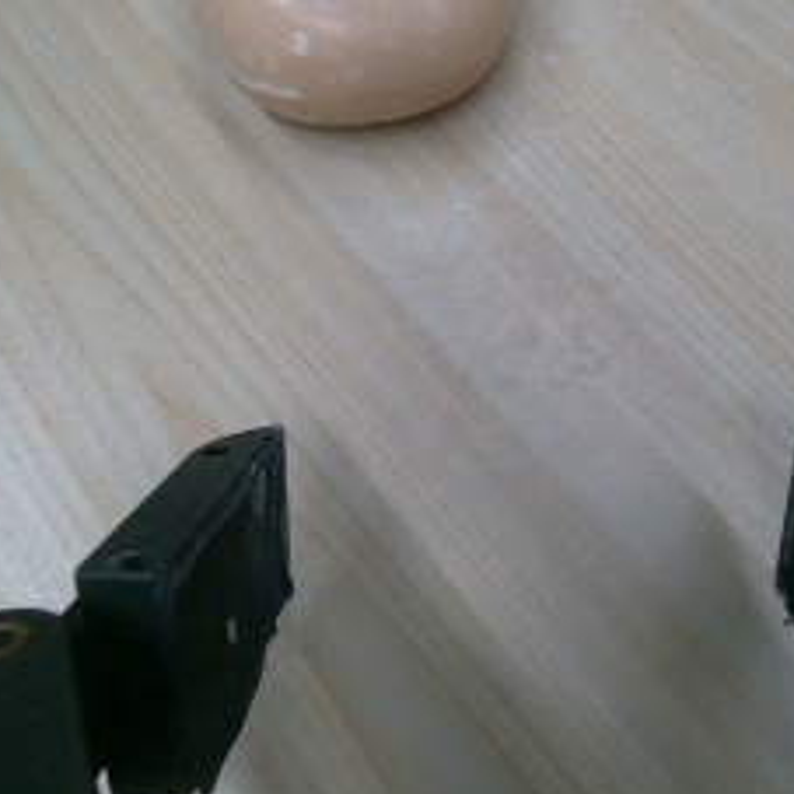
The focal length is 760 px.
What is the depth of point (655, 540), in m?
0.115
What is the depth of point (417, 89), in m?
0.123
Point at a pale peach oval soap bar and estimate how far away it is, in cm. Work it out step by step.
Location: (341, 61)
Edges: (225, 62), (491, 62)
Span in pixels = 491 - 225 = 266 px
Actual span ≈ 4.3 cm
Depth = focal length · actual span / span in pixels = 760 · 4.3 / 266 = 12.3 cm
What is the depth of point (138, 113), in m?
0.137
